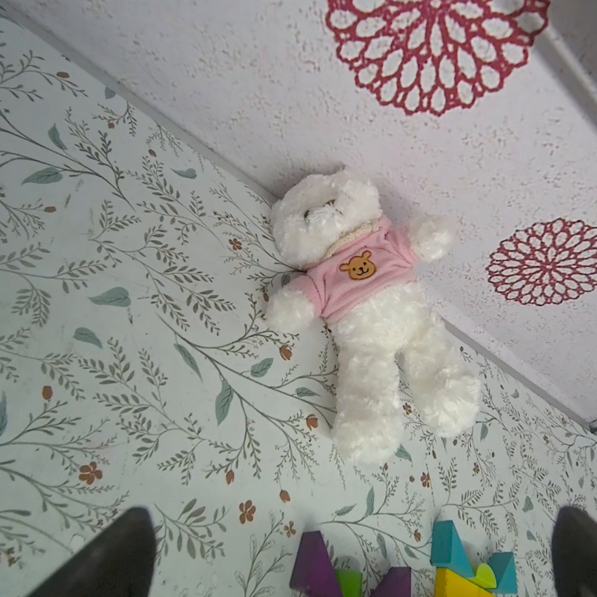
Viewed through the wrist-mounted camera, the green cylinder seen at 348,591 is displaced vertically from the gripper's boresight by 303 mm down.
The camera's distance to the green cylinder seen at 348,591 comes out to 371 mm.
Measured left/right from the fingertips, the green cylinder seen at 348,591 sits 10 mm to the left.
